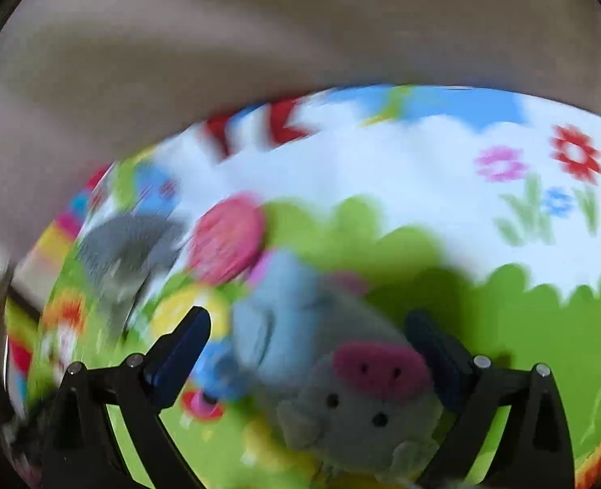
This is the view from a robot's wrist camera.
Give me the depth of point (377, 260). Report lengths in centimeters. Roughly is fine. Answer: 13
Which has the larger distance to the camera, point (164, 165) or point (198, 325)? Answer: point (164, 165)
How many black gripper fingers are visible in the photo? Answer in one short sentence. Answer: There are two black gripper fingers.
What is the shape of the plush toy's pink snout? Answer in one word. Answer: Oval
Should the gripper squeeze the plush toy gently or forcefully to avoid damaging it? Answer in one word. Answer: Gently
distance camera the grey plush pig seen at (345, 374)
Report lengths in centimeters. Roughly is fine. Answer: 8
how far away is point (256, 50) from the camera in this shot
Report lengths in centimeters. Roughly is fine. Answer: 11
